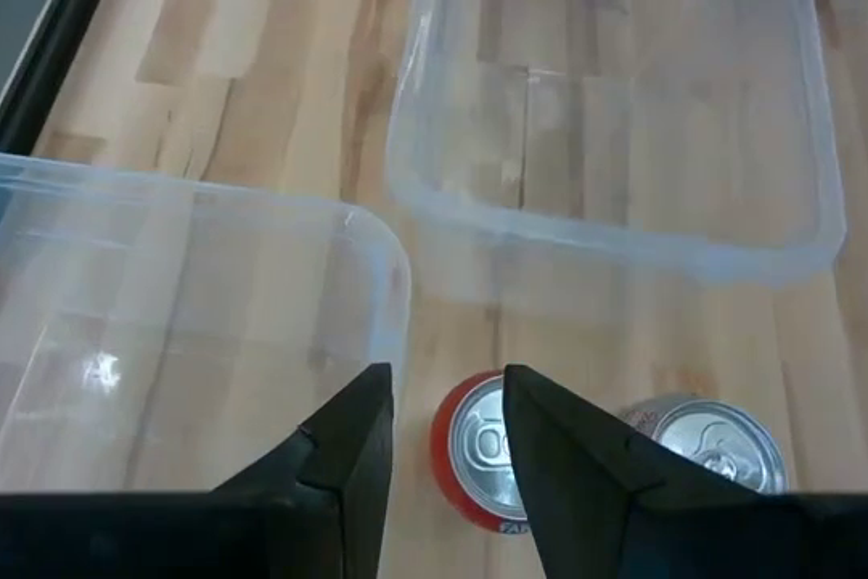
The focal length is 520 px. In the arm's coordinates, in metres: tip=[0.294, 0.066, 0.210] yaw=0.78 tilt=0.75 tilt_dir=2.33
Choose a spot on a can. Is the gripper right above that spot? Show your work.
Can: pixel (471, 465)
Going straight down, the gripper lands at: (424, 449)
Error right in the image ≈ 0.016 m
Error up in the image ≈ -0.008 m
Image right, in the arm's axes = (cos(yaw), sin(yaw)) = (cos(0.78), sin(0.78)) = (0.711, 0.703)
Image up, in the arm's axes = (-sin(yaw), cos(yaw)) = (-0.703, 0.711)
Move = error right * image right + error up * image up = 0.016 * (0.711, 0.703) + (-0.008) * (-0.703, 0.711) = (0.017, 0.006) m
Target = tip + move = (0.294, 0.066) + (0.017, 0.006) = (0.311, 0.072) m
Length of the move = sqrt(0.017^2 + 0.006^2) = 0.018 m
Lined up (within 0.02 m)? 0.018 < 0.02, so yes
